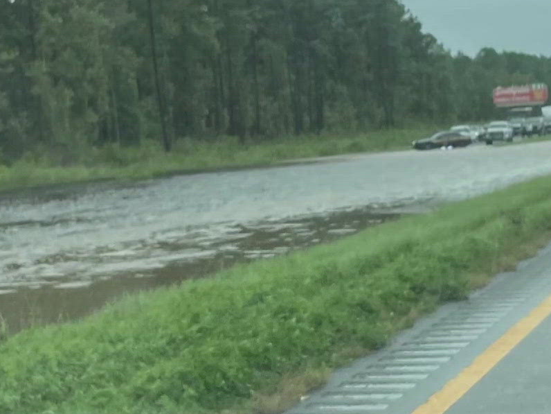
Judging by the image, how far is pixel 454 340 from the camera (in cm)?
931

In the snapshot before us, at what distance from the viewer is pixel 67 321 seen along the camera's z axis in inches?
441

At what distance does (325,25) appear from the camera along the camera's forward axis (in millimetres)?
25507

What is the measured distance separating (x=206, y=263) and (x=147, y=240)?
126 inches

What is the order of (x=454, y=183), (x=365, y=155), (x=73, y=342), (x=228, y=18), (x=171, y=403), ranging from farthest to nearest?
(x=365, y=155)
(x=454, y=183)
(x=228, y=18)
(x=73, y=342)
(x=171, y=403)

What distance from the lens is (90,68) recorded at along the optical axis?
65.8 feet

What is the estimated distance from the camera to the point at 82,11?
1705 cm

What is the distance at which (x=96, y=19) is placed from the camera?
18.3m

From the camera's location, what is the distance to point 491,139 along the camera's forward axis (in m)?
66.5

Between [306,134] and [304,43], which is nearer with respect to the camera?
[304,43]

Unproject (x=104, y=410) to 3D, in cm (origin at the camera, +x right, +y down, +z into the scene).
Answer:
(-90, 107, 687)

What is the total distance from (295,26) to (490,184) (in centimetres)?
940

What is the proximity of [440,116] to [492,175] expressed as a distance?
547cm

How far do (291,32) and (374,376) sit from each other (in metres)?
18.0

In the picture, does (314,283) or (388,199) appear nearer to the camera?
(314,283)

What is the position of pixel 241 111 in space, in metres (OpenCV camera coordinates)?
(-0.85, -2.36, 32.09)

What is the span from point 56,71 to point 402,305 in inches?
329

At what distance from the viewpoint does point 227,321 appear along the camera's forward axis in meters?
9.67

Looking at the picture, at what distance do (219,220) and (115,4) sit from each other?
4.51m

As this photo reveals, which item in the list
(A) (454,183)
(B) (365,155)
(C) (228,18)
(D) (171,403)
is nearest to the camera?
(D) (171,403)

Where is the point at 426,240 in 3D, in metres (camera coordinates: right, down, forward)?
(1.80, 0.40, 15.46)

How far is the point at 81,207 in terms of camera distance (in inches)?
958
